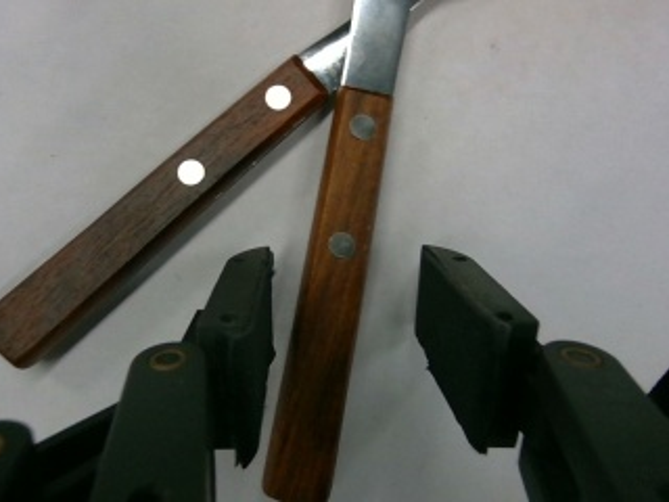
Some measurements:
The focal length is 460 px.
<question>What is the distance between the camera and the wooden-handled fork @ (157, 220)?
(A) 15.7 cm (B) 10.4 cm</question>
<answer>(B) 10.4 cm</answer>
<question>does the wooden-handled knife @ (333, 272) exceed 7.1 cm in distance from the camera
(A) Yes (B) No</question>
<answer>(A) Yes</answer>
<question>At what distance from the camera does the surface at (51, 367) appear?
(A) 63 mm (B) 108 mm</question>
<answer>(B) 108 mm</answer>
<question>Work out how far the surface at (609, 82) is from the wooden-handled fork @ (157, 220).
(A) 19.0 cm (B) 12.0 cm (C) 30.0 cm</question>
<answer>(B) 12.0 cm</answer>
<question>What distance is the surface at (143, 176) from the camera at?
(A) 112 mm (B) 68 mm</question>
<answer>(A) 112 mm</answer>
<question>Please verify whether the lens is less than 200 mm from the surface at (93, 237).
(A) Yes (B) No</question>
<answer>(A) Yes</answer>
